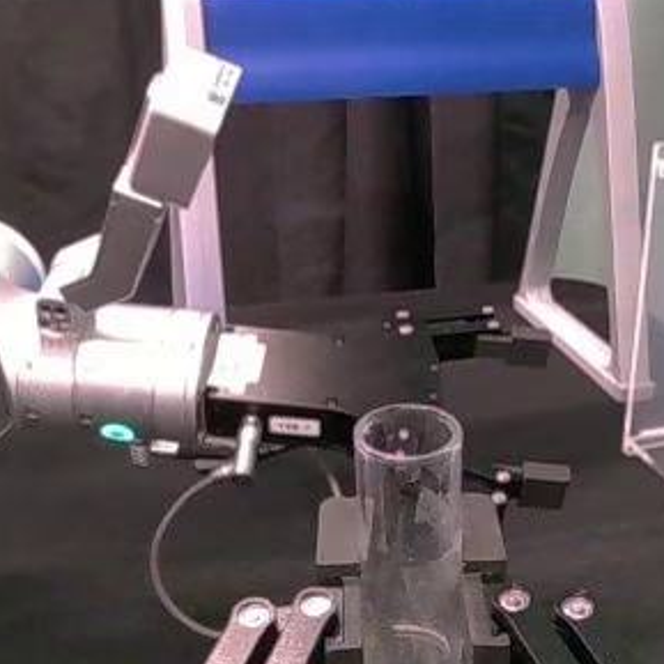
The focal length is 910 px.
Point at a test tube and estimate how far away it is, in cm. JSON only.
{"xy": [407, 444], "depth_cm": 15.2}
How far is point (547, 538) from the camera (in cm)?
46.6
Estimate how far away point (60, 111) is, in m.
1.198
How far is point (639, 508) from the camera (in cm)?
48.9
